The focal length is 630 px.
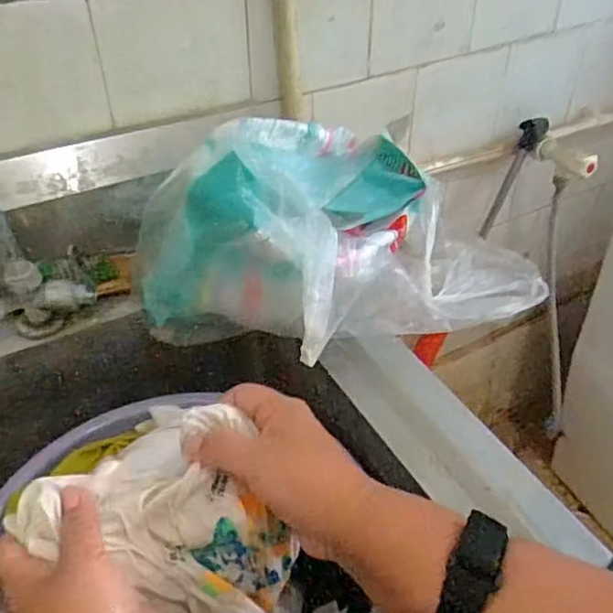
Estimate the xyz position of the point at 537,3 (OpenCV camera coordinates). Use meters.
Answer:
(0.290, -0.381, 0.790)

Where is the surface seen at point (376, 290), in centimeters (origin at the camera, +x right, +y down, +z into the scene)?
(6.3, -1.4, 56.3)

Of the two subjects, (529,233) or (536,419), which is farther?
(536,419)

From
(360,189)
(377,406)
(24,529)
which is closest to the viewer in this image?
(24,529)

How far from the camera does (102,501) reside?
37.6 cm

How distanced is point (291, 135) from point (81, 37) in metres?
0.21

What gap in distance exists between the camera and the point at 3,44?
1.734ft

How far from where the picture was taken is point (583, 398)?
1.11 m

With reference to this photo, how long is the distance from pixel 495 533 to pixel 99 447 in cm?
35.0

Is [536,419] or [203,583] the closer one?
[203,583]

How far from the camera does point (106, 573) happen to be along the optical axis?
32.7 centimetres

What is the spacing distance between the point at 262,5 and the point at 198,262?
0.920ft

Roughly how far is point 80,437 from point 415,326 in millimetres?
314

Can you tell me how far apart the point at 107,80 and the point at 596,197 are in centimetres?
109.3

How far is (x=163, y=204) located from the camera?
50.6 centimetres

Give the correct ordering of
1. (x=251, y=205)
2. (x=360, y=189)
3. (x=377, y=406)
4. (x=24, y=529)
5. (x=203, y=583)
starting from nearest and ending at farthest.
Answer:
(x=24, y=529), (x=203, y=583), (x=251, y=205), (x=377, y=406), (x=360, y=189)

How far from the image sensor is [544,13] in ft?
2.65

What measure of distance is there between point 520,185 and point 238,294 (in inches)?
24.76

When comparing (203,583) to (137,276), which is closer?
(203,583)

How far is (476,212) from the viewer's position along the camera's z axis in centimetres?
92.8

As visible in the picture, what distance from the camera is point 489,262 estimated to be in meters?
0.62

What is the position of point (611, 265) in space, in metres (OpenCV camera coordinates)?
(0.470, -0.063, 0.968)

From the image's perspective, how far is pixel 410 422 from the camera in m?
0.49
